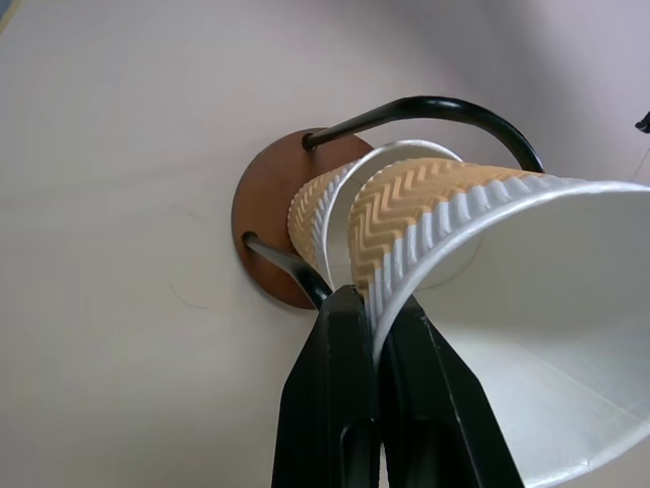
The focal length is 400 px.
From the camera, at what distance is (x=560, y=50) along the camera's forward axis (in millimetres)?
319

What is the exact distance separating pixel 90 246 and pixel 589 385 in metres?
0.219

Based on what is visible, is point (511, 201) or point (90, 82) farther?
point (90, 82)

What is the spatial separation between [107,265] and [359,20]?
20.6 cm

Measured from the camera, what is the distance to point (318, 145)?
227 millimetres

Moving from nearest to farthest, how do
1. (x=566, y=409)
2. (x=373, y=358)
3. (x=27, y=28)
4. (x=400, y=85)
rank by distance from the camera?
1. (x=373, y=358)
2. (x=566, y=409)
3. (x=27, y=28)
4. (x=400, y=85)

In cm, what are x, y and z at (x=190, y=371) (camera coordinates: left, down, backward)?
(7.6, 7.6, -23.4)

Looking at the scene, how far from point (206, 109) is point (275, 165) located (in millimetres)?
48

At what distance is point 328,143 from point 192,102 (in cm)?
8.1

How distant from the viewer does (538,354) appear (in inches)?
4.44

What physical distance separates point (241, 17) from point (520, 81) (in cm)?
21.6

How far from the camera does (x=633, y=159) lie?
37.6 cm

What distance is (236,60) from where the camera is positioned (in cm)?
22.2

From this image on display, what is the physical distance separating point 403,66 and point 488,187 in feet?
0.706

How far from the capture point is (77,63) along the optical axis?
194 mm

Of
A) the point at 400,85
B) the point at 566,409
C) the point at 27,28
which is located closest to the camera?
the point at 566,409

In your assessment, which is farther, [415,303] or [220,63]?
[220,63]

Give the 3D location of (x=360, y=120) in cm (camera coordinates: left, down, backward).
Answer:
(-1.7, -5.1, -16.8)

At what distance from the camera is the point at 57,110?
7.61 inches

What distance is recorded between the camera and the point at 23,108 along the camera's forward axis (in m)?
0.188

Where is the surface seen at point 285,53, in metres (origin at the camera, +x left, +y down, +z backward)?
(0.020, -0.110, -0.232)

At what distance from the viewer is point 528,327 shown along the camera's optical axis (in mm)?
117

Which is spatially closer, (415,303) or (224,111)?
(415,303)
